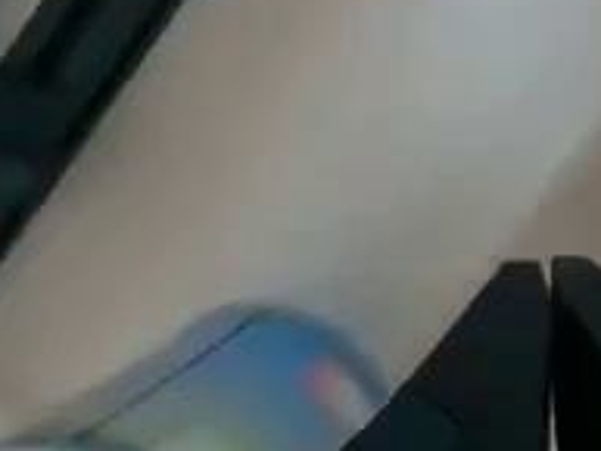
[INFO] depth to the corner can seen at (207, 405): 19.8 cm
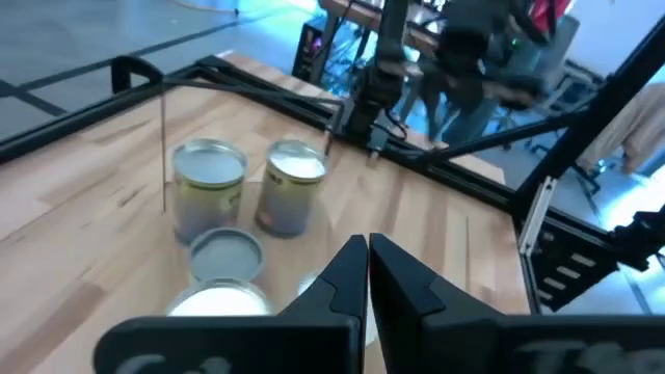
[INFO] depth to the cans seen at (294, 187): 34.9 cm
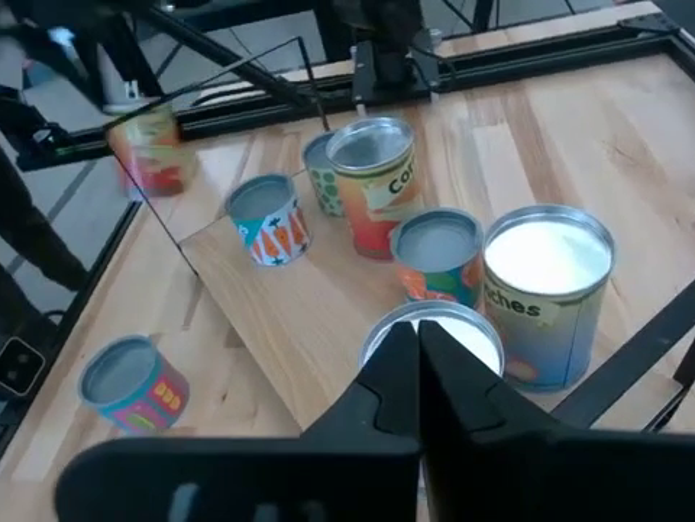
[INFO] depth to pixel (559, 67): 64.5 cm
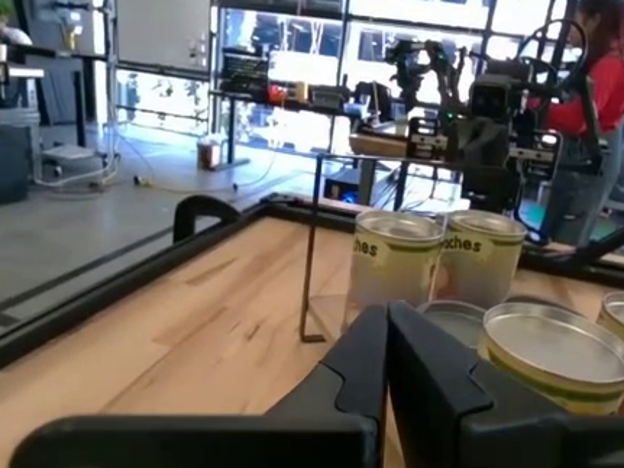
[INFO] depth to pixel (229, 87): 451.1 cm
